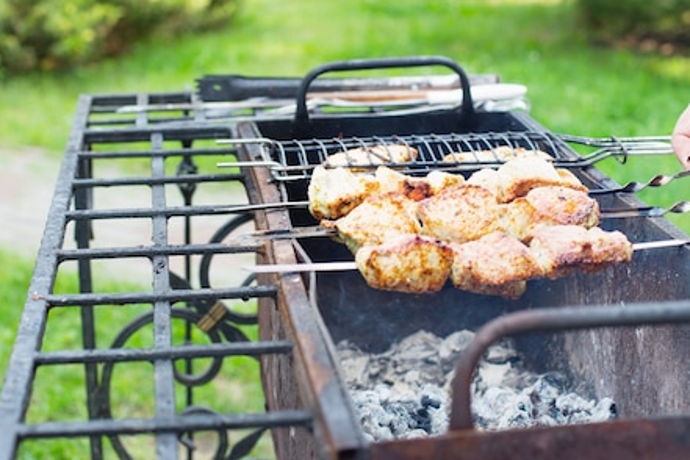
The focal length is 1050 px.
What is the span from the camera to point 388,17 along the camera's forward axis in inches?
471

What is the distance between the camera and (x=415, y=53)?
9.49 meters

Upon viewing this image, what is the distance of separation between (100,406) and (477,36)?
25.9 feet

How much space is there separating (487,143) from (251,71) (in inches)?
262

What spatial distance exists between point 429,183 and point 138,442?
2237 millimetres

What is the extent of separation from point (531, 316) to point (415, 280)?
75 centimetres

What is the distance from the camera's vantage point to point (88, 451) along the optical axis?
4.07m

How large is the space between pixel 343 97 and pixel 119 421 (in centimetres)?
182

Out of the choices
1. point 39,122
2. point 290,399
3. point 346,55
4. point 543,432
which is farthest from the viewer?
point 346,55

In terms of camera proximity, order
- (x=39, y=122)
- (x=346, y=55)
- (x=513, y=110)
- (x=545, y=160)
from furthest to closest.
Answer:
(x=346, y=55), (x=39, y=122), (x=513, y=110), (x=545, y=160)

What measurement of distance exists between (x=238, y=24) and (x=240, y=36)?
78cm

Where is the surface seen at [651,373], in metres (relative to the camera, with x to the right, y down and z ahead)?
(0.65, 0.30, 2.23)

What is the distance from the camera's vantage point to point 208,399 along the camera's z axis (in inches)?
172

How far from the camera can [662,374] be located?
7.16 ft

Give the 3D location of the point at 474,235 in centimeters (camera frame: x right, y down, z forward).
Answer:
(28, 1, 229)

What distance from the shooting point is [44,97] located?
863 cm

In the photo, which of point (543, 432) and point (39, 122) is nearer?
point (543, 432)

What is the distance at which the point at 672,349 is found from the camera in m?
2.15

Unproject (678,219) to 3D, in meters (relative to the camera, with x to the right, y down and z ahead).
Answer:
(1.81, -0.06, 5.67)

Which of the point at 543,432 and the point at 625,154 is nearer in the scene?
the point at 543,432

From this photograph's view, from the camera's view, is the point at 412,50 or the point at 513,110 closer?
the point at 513,110

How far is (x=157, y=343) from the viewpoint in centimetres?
170

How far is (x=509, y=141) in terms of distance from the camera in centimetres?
290
